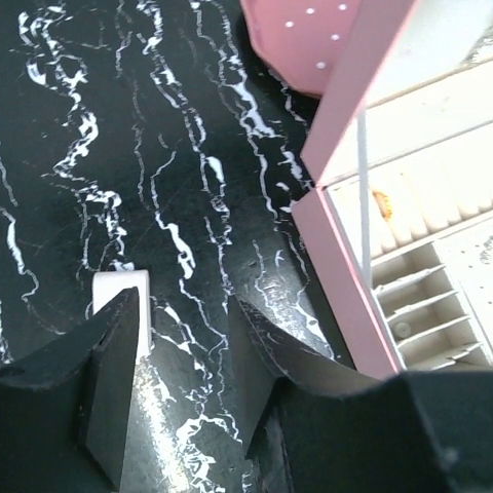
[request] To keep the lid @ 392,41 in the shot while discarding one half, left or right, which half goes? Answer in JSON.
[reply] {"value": "left"}
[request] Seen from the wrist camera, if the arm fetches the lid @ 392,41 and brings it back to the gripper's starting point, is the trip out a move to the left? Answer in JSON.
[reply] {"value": "no"}
